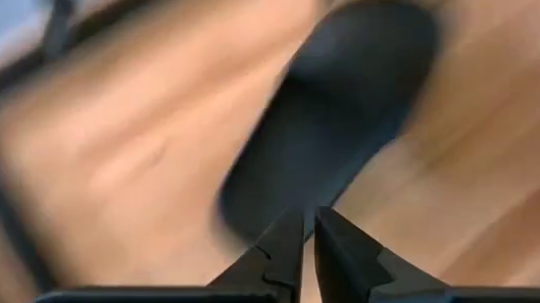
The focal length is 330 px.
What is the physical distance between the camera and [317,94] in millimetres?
289

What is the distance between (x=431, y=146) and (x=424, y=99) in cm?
4.2

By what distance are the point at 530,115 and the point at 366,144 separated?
15.2cm

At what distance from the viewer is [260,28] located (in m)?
0.30

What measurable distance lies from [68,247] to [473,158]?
1.132 feet

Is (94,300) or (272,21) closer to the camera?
(94,300)

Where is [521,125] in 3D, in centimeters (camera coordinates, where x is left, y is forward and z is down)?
(-22.3, 28.3, -2.3)

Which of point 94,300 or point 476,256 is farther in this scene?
point 476,256

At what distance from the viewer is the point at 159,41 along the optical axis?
0.30 meters

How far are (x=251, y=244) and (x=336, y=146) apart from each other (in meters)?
0.11

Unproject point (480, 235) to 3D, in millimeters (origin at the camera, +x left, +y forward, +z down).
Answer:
(-176, 266, 70)

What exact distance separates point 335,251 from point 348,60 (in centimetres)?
24.8

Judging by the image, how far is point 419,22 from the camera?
0.30 meters

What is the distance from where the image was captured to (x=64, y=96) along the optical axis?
0.954 ft

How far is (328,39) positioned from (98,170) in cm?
22.8

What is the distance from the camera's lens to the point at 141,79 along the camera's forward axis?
0.29 m

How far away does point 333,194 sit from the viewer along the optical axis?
0.27m

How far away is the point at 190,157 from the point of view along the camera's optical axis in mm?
280

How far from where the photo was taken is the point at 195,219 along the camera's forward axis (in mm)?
271

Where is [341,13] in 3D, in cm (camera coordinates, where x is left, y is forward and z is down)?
(-6.5, 30.2, -12.5)
